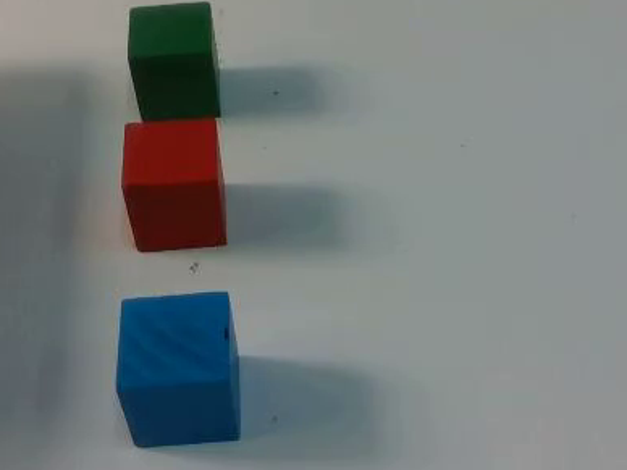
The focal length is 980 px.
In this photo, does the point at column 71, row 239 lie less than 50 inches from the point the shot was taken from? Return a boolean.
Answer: true
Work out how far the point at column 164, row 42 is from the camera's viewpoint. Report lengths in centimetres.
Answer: 56.8 centimetres
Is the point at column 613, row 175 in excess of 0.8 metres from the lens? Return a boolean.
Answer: false
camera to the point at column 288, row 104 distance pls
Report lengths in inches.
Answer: 24.1 inches
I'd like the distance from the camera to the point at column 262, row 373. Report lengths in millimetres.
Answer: 470 millimetres
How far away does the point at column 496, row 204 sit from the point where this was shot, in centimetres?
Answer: 54.5 centimetres
